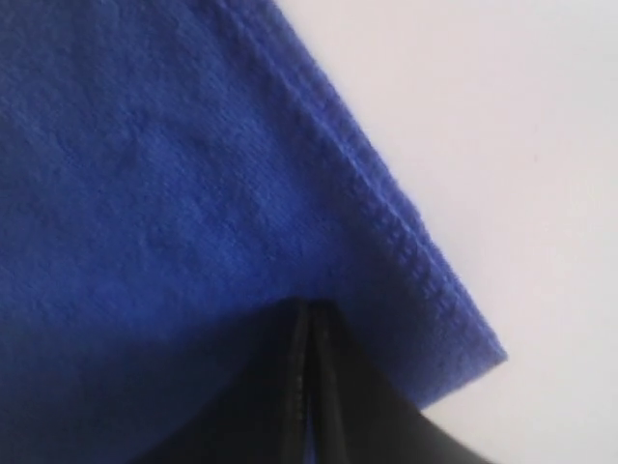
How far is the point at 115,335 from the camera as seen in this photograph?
109 mm

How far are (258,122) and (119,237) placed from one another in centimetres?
3.9

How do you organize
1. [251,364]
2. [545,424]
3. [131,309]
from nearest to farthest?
[251,364], [131,309], [545,424]

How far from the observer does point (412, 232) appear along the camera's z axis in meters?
0.108

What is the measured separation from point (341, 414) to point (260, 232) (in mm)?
45

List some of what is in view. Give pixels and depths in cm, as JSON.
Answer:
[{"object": "cloth", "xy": [146, 174], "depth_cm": 9.8}]

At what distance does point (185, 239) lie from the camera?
10.4 centimetres

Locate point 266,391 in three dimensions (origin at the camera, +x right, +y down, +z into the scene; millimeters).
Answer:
(-7, 29, 77)

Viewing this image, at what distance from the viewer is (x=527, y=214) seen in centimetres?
11.5

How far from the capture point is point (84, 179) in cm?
9.6

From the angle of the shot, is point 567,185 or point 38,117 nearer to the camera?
point 38,117

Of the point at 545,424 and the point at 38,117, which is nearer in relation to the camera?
the point at 38,117

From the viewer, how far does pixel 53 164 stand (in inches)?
3.67

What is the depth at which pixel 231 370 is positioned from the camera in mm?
116

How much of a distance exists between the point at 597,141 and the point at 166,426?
0.123 meters

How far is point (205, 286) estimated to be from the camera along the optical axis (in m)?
0.108

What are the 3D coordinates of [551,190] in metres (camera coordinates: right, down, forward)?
(0.058, -0.005, 0.114)
